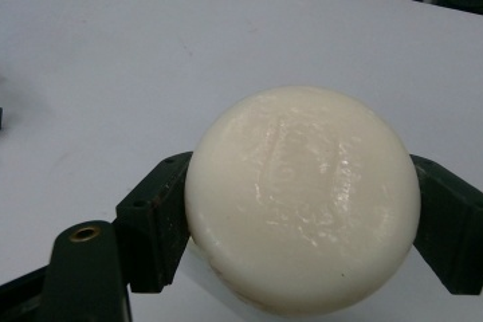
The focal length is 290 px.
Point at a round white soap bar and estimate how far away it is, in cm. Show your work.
Pixel: (303, 188)
Edge pixels: (238, 103), (368, 294)
Size in the image = sqrt((368 - 238)^2 + (294 - 103)^2) = 231 px
Physical size ≈ 6.2 cm
Distance = focal length * physical size / size in the image = 290 * 6.2 / 231 = 7.8 cm
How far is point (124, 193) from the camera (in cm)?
21.0
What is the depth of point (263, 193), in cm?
7.4
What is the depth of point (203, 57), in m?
0.29
